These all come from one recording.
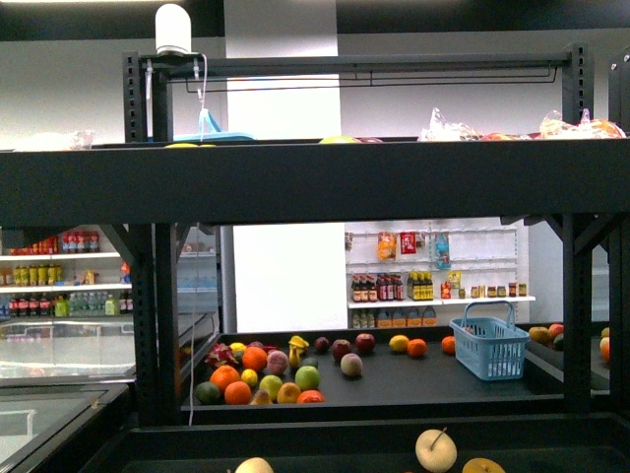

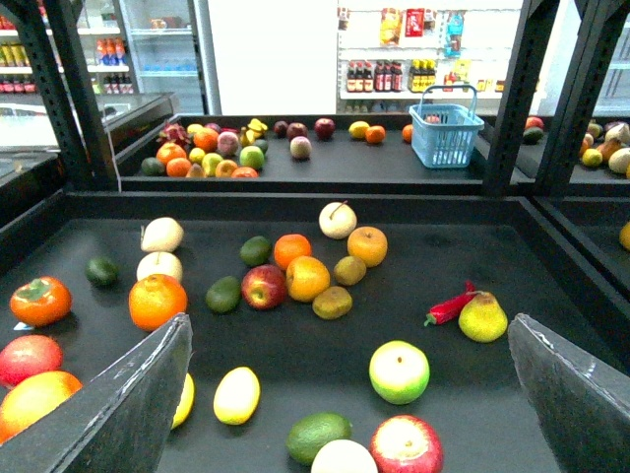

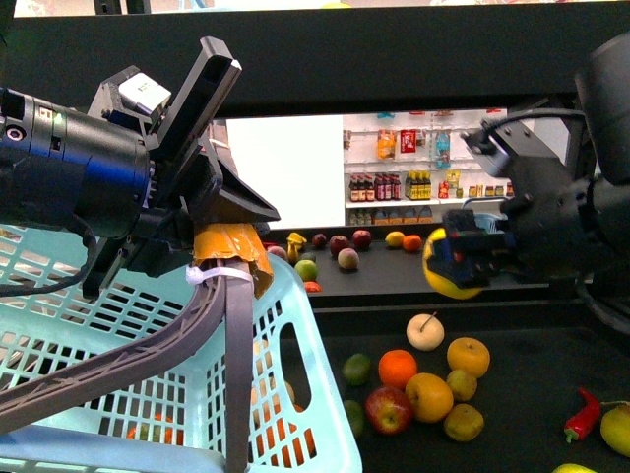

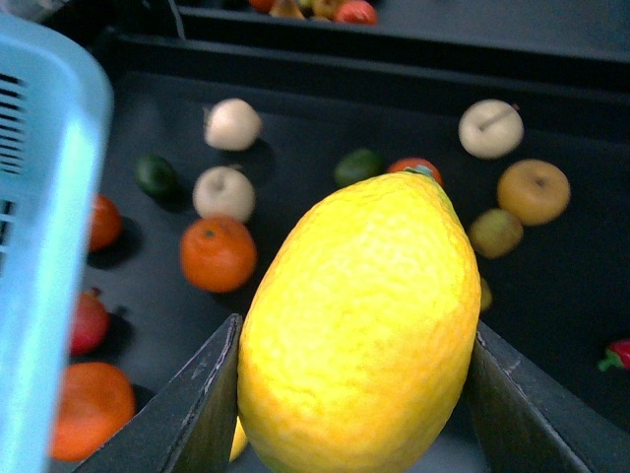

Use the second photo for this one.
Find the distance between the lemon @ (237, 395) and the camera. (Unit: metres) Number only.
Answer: 0.520
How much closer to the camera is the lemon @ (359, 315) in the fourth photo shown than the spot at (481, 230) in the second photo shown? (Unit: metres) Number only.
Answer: 0.898
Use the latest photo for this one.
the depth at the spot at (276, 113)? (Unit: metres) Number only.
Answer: 0.700
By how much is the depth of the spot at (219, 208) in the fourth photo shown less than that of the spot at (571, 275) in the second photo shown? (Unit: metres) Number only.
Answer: 0.232
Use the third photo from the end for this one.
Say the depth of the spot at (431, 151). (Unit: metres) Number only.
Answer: 1.351
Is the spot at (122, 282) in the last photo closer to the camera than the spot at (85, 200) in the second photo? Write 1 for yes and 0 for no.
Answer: 1
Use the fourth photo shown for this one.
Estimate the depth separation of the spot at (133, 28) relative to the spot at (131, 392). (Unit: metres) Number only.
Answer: 0.313
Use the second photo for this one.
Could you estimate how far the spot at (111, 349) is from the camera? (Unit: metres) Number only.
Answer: 0.649
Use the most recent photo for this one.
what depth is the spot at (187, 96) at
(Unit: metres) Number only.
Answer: 0.742
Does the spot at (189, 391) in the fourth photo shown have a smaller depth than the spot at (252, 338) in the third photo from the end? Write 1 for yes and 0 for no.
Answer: 1
